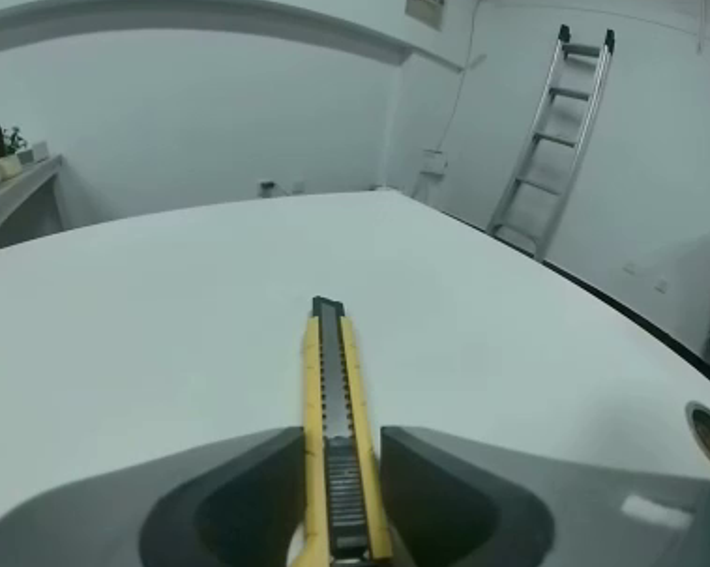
If you stretched a string from the point at (523, 229) straight to the point at (555, 315), how long would it be? Give it in centimetres. -> 221.4 cm
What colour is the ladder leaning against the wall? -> Silver with black tips
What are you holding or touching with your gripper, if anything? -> A yellow and black utility knife is between the gripper's fingers.
If I drew a straight line from the ladder @ (547, 141) to the point at (497, 393), how long would it be? Give it in centimetres. -> 240.0 cm
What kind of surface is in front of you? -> A plain white tabletop
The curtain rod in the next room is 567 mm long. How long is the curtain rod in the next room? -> 567 mm
